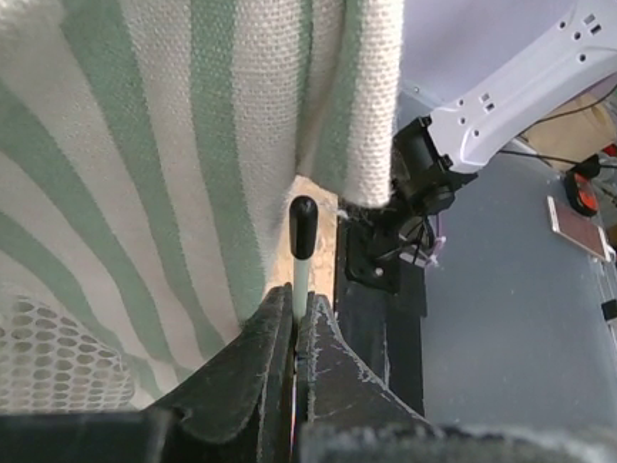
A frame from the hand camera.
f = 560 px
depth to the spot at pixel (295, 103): 3.1 inches
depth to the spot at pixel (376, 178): 2.9 inches
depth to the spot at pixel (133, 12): 2.7 inches
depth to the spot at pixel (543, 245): 33.6 inches
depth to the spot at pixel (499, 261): 30.1 inches
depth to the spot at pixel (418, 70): 33.6 inches
